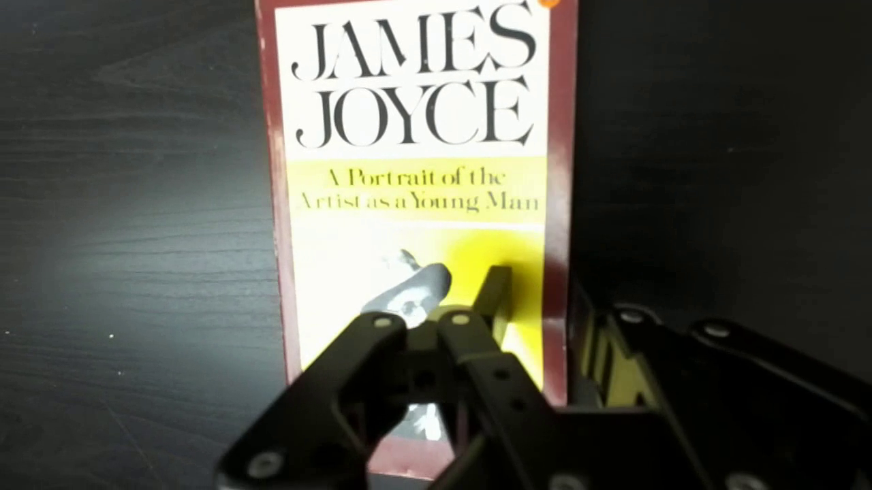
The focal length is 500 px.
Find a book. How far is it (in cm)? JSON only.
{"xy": [419, 89], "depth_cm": 17.0}
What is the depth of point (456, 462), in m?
0.085
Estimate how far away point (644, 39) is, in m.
0.157
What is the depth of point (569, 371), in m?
0.180
